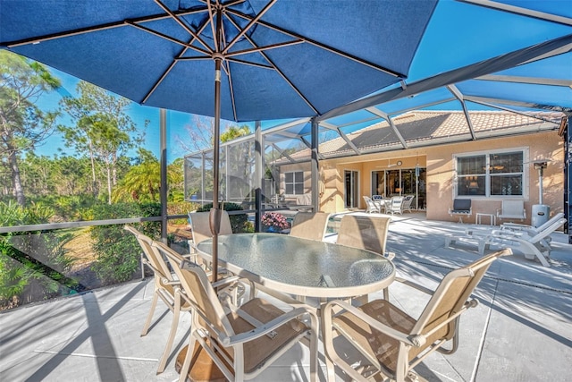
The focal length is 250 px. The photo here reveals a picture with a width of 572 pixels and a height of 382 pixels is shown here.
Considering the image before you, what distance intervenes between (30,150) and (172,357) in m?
2.84

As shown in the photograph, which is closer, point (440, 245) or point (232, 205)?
point (232, 205)

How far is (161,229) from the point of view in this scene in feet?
12.4

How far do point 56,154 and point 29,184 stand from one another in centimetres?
44

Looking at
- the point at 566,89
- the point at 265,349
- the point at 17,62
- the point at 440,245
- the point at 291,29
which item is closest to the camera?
the point at 265,349

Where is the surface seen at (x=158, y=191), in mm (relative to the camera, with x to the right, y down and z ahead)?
(-1913, 0, 3824)

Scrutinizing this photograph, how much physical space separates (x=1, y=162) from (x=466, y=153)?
37.7 ft

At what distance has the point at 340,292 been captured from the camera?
1.50 metres

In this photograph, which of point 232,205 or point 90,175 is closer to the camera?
point 90,175

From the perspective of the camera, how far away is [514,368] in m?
1.91

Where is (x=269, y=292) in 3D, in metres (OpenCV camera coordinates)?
(-0.16, 0.98, 2.46)

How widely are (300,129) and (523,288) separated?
16.6 ft

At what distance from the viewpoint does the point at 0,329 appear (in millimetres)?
2404

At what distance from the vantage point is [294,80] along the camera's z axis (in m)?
2.55

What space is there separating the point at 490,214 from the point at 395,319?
9.01m

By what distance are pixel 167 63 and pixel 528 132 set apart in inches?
381

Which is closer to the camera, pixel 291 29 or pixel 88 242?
pixel 291 29

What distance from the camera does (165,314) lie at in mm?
2717

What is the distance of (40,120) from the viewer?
117 inches

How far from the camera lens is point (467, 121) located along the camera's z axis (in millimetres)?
7617

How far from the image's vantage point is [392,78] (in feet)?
7.52

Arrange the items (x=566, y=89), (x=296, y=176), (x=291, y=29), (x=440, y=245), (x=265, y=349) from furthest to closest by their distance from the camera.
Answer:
1. (x=296, y=176)
2. (x=440, y=245)
3. (x=566, y=89)
4. (x=291, y=29)
5. (x=265, y=349)

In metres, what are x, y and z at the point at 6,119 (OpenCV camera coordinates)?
(-3.06, -0.78, 2.79)
